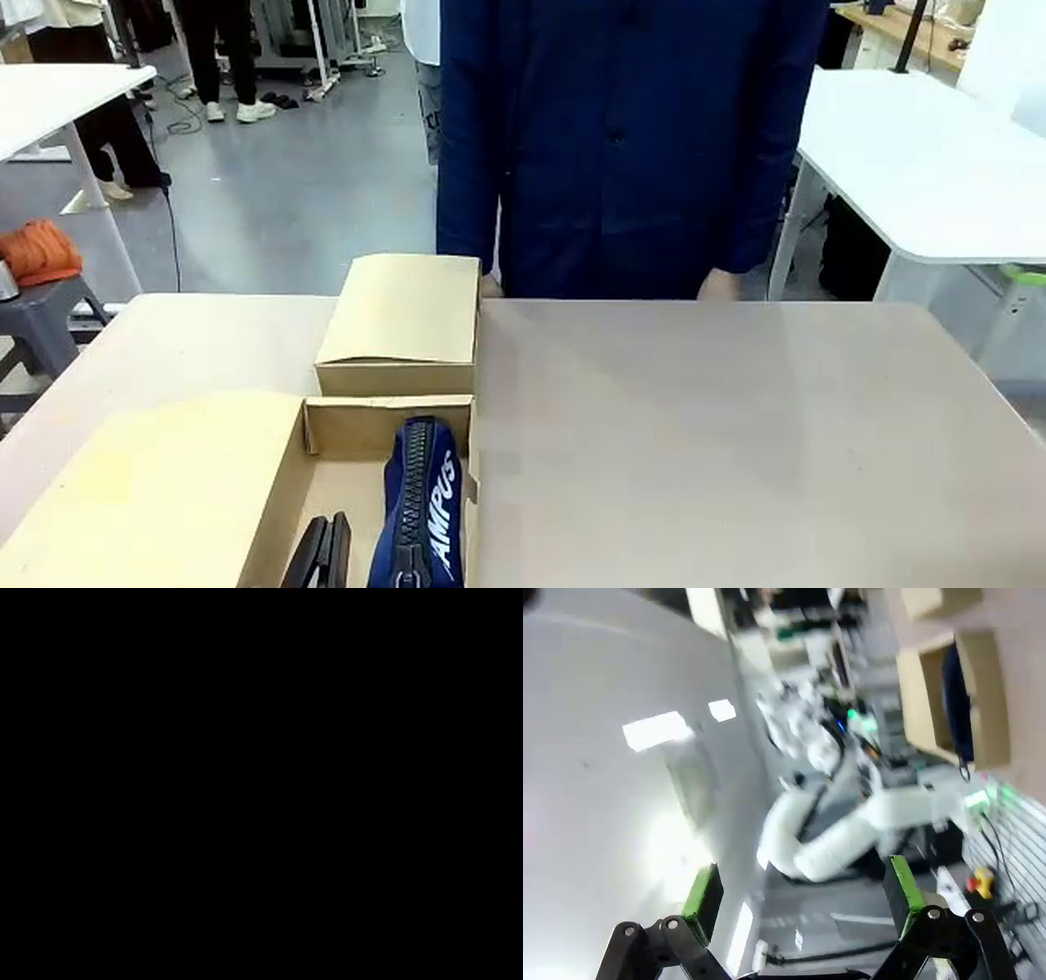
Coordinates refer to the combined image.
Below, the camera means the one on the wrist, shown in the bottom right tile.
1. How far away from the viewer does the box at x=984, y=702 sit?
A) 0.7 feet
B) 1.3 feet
B) 1.3 feet
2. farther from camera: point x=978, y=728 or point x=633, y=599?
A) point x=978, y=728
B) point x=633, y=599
B) point x=633, y=599
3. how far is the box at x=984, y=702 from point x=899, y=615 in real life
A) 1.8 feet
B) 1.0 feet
A) 1.8 feet
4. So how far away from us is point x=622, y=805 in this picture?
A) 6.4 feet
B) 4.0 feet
A) 6.4 feet
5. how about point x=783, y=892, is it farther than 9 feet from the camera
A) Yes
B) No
A) Yes
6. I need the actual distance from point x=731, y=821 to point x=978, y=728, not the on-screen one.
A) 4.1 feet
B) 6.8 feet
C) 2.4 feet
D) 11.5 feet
D) 11.5 feet
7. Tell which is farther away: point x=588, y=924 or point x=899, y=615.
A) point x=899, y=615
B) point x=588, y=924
B) point x=588, y=924
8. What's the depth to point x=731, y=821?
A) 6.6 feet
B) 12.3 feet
B) 12.3 feet
